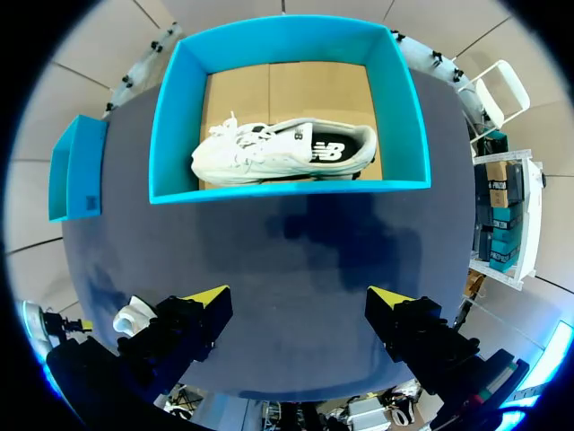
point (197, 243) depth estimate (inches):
13.5
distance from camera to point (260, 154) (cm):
22.9
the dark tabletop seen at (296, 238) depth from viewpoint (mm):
344
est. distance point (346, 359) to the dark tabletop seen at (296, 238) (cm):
35.2
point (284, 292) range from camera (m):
0.356
